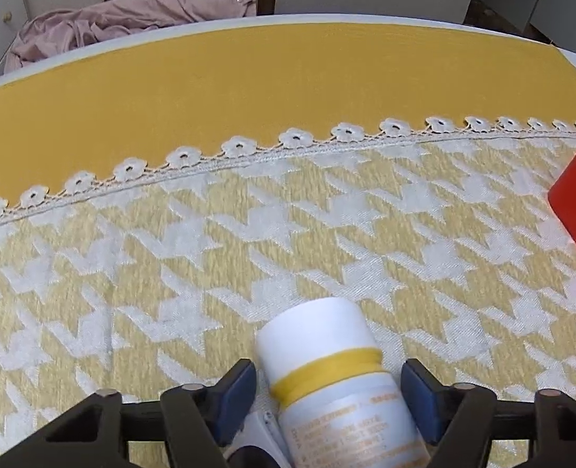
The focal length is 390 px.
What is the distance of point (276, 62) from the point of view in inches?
11.74

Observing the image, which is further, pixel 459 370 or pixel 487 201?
pixel 487 201

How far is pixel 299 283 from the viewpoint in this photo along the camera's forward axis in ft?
0.618

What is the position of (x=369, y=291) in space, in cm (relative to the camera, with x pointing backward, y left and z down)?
(-18.7, -3.9, 2.8)

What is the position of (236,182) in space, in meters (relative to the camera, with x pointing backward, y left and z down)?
(-0.224, 0.030, -0.030)

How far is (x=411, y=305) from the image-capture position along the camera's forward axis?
0.183 meters

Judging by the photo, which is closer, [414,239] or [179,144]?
[414,239]

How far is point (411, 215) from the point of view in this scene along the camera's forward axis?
0.215 m

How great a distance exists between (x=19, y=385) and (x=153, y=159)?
0.500ft

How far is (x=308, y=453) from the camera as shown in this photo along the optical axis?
11.0cm

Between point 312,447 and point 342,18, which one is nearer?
point 312,447

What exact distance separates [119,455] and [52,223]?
187 mm

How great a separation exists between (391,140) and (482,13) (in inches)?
103.40

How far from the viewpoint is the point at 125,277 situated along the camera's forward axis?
0.613 feet

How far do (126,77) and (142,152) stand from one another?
10.2 cm

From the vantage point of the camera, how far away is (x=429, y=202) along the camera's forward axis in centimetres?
22.0

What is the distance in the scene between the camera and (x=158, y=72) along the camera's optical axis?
0.291 meters

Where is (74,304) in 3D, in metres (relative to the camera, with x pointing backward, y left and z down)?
(-0.177, 0.109, 0.032)

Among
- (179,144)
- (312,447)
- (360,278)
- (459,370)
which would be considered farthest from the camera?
(179,144)

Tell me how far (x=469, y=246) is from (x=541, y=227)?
62 mm

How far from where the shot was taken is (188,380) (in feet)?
0.523

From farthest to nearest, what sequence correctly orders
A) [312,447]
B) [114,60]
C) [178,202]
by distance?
[114,60] > [178,202] > [312,447]

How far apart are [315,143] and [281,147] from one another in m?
0.021
